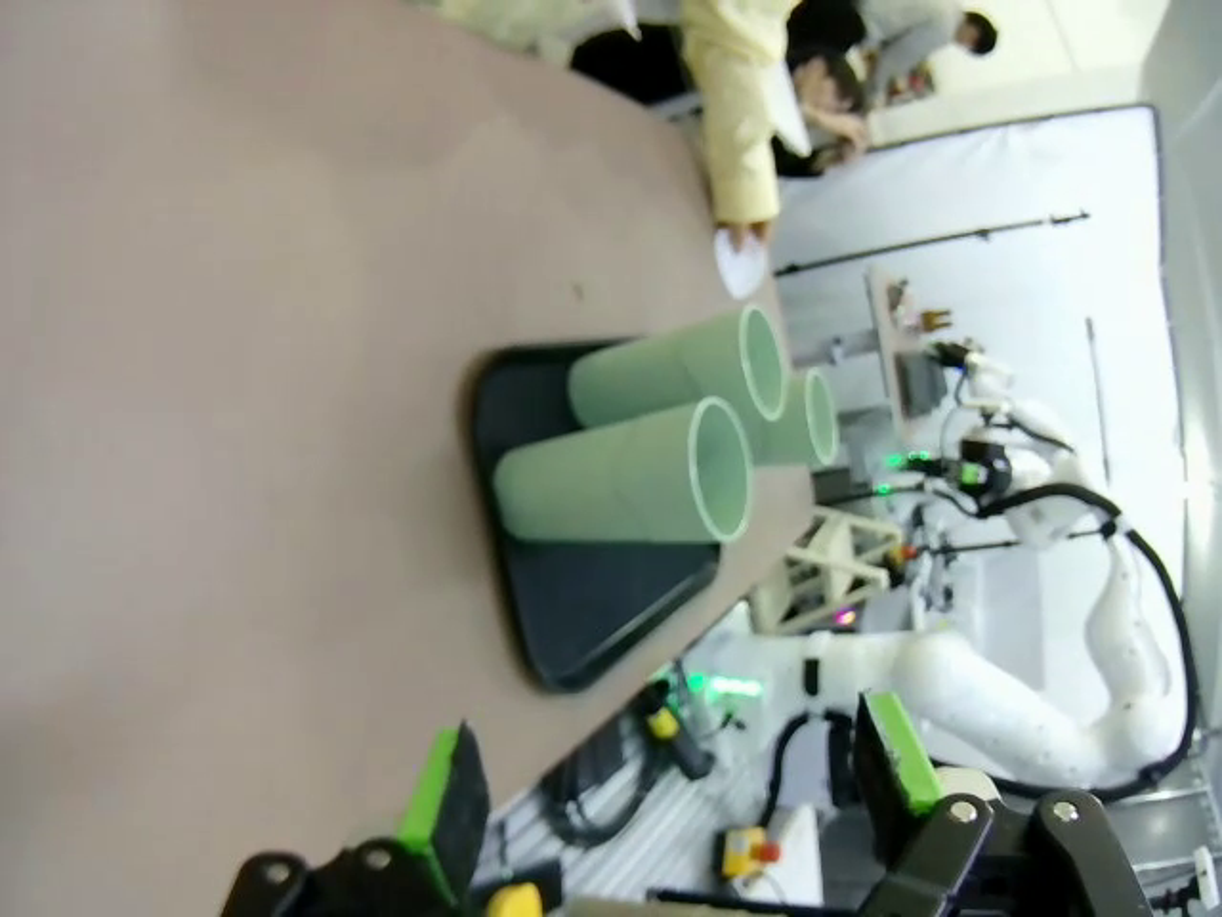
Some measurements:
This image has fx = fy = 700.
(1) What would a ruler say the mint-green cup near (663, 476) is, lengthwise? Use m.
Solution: Based on the photo, the length of the mint-green cup near (663, 476) is estimated at 0.171 meters.
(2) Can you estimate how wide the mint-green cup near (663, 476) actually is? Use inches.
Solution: The physical width of the mint-green cup near (663, 476) comes out to 2.9 inches.
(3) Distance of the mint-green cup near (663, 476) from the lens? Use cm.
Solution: The mint-green cup near (663, 476) appears at a camera distance of 39.0 centimeters.
